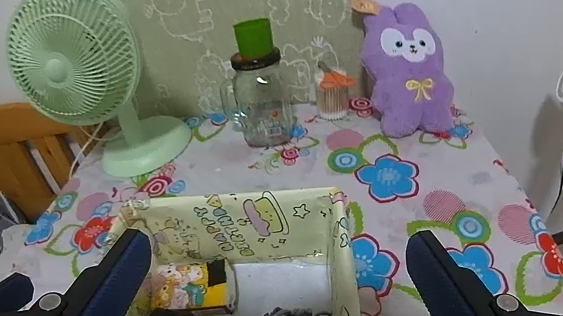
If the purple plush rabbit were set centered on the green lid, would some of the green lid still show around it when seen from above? No
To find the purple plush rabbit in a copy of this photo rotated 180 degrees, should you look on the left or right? Left
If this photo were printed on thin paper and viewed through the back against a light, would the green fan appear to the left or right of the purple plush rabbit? Right
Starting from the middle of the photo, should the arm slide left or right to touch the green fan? Left
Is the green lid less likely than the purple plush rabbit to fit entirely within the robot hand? No
